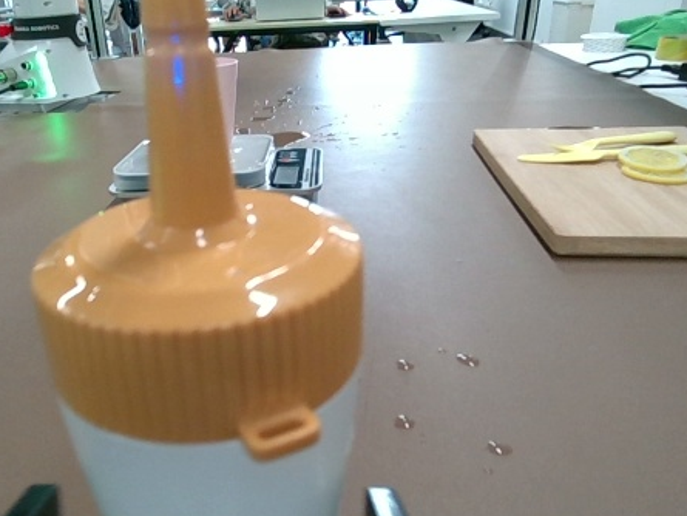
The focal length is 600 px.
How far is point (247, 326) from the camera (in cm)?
7.2
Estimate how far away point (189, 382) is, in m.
0.073
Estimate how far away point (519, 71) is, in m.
1.165
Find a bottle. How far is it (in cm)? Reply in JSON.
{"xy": [199, 308], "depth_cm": 7.2}
